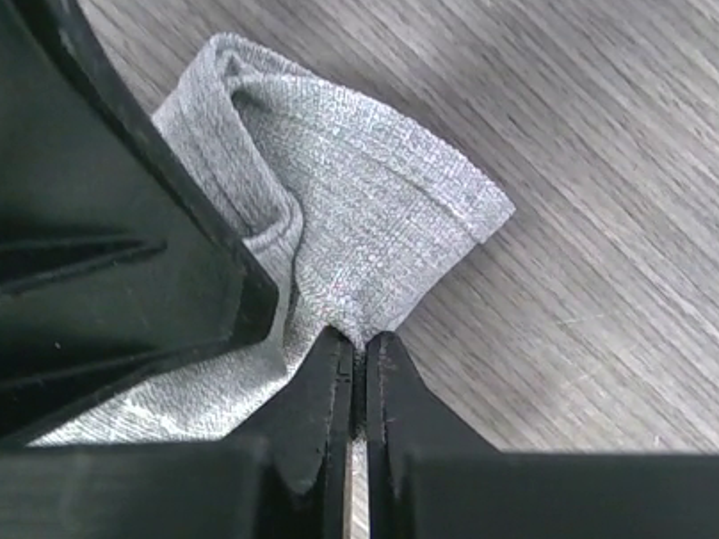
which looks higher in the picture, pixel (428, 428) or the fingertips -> the fingertips
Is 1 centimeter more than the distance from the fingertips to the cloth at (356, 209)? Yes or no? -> no
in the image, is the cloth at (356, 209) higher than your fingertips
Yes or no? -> yes
